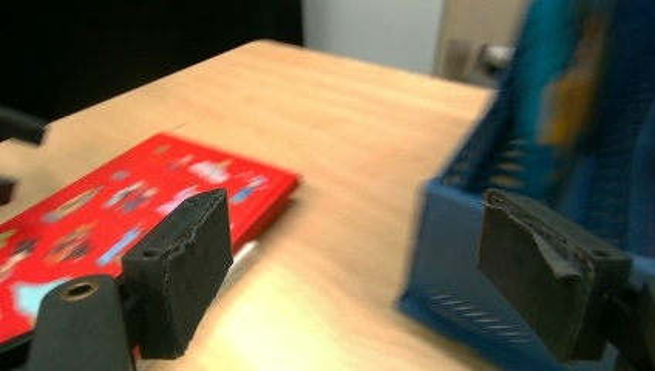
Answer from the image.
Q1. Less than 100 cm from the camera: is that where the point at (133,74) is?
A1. No

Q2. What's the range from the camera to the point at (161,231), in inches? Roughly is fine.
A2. 3 in

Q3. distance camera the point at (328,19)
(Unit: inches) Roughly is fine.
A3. 66 in

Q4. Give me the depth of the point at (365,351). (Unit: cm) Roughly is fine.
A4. 19 cm

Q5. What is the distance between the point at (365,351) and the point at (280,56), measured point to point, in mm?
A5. 491 mm

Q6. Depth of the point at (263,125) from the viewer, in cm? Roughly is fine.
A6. 39 cm

